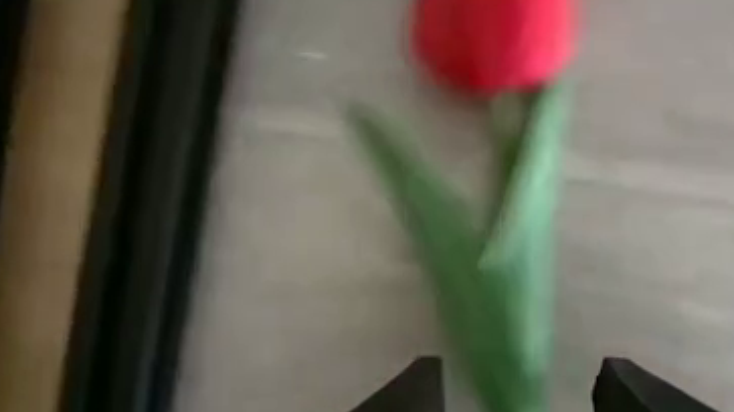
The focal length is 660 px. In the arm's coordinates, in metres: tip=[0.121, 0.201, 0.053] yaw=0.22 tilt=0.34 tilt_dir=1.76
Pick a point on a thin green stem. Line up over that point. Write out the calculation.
Thin green stem: pixel (526, 372)
Going straight down, the gripper lands at: (487, 360)
Offset right in the picture ≈ 0.009 m
Offset up in the picture ≈ -0.003 m
Picture right, in the arm's axes = (cos(yaw), sin(yaw)) = (cos(0.22), sin(0.22)) = (0.976, 0.218)
Picture up, in the arm's axes = (-sin(yaw), cos(yaw)) = (-0.218, 0.976)
Move = offset right × picture right + offset up × picture up = 0.009 × (0.976, 0.218) + (-0.003) × (-0.218, 0.976) = (0.009, -0.001) m
Target = tip + move = (0.121, 0.201) + (0.009, -0.001) = (0.130, 0.200) m
Length of the move = √(0.009² + (-0.001)²) = 0.009 m
Lined up already (within 0.02 m)? 0.009 < 0.02, so yes
